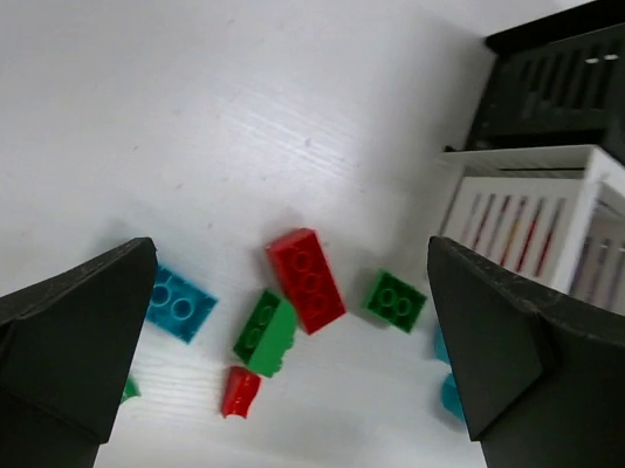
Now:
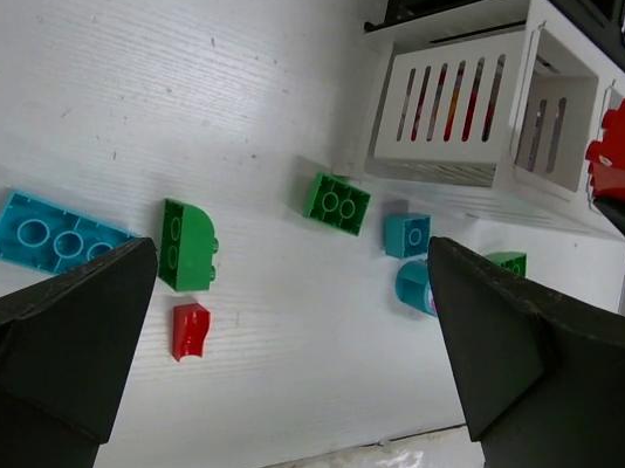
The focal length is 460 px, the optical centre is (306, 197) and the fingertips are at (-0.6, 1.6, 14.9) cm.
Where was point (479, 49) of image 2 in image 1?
[541, 188]
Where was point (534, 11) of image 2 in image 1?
[595, 166]
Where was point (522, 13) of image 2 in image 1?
[587, 165]
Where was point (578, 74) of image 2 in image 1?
out of view
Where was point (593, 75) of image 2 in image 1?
out of view
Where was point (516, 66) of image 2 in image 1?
[572, 212]
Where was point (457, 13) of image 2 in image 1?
[526, 152]
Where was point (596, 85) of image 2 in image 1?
out of view
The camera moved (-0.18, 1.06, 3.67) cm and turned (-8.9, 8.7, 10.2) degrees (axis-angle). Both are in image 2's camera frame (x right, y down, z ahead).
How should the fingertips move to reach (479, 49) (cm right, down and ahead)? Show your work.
Match in image 1: (541, 188)
Lens distortion: small
With the camera's turn undone = (541, 188) rotated by (8.9, -8.7, -10.2) degrees = (452, 85)
Shift in y = 85 - 49 = 36 px
Pixels from centre = 85 - 197 = -112 px
Depth = (focal length * move down - pixels from centre * move ahead) / shift = (460 * 1.06 - (-112) * 3.67) / 36 = (487.6 - (-411.04)) / 36 = 898.64 / 36 = 25.0 cm
Right of the camera = (x - centre x) * depth / focal length = (479 - 306) * 25.0 / 460 = 9.4 cm
Down from the camera = (y - centre y) * depth / focal length = (49 - 197) * 25.0 / 460 = -8.0 cm
Offset = (right, down, depth) - fingertips = (9.4, -8.0, 25.0) - (-0.6, 1.6, 14.9) = (10.0, -9.6, 10.1) cm
Between the fingers? no
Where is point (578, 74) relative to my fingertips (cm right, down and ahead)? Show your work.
Match in image 1: out of view, so can't triangulate
Estimated depth ≈ 28.0 cm
Right of the camera ≈ 16.8 cm
Down from the camera ≈ -7.6 cm
Offset = (right, down, depth) - fingertips = (16.8, -7.6, 28.0) - (-0.6, 1.6, 14.9) = (17.4, -9.2, 13.1) cm
Between the fingers? no
